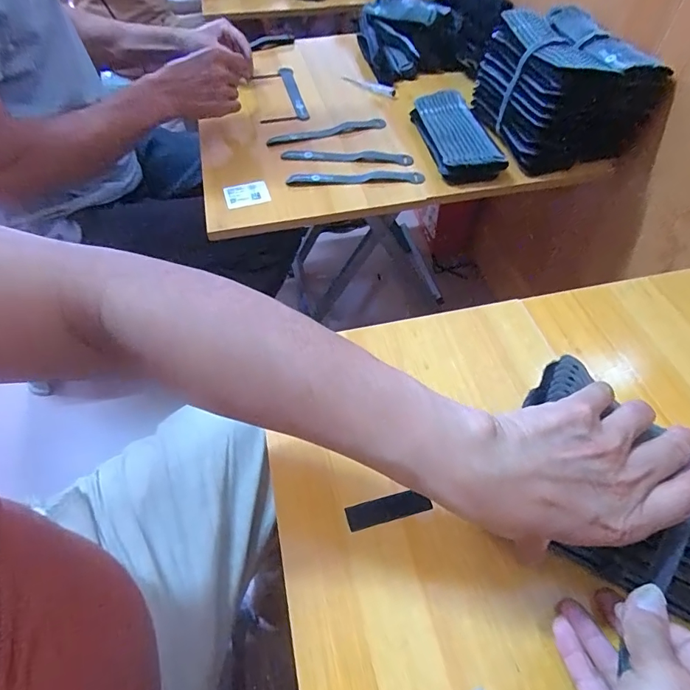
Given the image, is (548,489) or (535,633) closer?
(548,489)

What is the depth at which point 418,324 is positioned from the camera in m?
0.463

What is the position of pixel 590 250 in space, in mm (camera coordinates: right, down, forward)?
(632, -244, 1115)

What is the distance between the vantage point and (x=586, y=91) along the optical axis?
551mm

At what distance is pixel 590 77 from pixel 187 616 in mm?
750

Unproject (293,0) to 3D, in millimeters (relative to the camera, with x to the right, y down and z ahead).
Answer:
(-127, -855, 1073)

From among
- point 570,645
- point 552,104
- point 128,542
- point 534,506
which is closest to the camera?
point 534,506

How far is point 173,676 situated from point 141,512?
0.138 m

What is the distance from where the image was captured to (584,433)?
0.819ft

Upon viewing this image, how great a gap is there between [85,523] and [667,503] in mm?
459

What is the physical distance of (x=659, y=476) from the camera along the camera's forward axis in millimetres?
250

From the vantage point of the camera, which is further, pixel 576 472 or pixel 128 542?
pixel 128 542

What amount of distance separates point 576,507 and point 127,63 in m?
1.053

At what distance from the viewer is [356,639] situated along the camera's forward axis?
0.301m

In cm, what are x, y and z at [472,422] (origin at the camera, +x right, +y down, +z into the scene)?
(7.2, 4.4, 24.5)

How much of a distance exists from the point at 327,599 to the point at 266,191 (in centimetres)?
50.9

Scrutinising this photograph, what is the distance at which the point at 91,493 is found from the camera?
431 mm

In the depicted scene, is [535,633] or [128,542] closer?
[535,633]

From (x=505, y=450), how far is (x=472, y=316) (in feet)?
0.828

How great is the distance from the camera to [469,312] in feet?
1.565

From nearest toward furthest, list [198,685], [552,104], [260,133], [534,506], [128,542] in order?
1. [534,506]
2. [198,685]
3. [128,542]
4. [552,104]
5. [260,133]

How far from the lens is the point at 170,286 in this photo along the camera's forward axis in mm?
236

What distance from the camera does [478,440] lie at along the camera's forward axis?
24.1 cm
